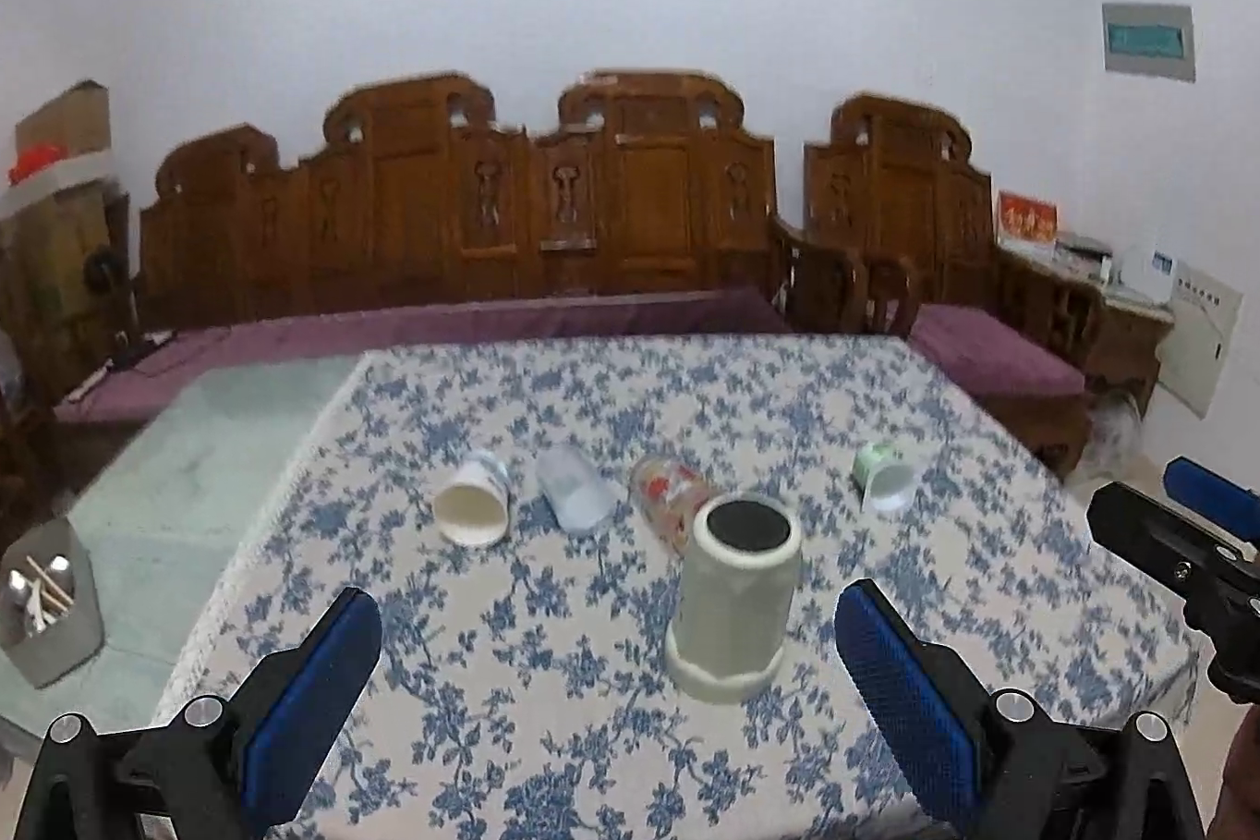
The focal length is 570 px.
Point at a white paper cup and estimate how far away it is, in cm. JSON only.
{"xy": [469, 508], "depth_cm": 50.9}
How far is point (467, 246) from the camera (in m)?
1.52
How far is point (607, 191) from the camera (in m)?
1.49
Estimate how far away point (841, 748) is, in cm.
32.7
